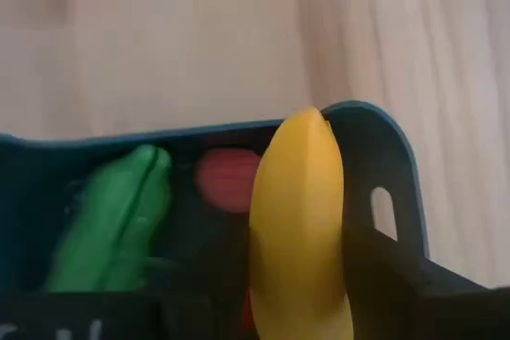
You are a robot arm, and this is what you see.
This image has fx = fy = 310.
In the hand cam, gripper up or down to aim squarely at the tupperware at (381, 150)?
up
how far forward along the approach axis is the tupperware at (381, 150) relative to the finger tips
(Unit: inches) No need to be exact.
around 1 inch
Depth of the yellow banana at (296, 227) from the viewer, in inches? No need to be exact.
around 4 inches
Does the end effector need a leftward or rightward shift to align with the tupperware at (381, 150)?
right
